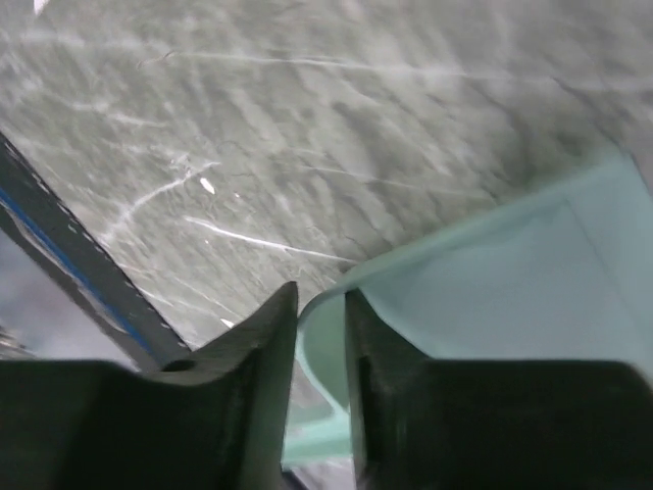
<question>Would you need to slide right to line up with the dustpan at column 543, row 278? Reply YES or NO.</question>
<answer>YES</answer>
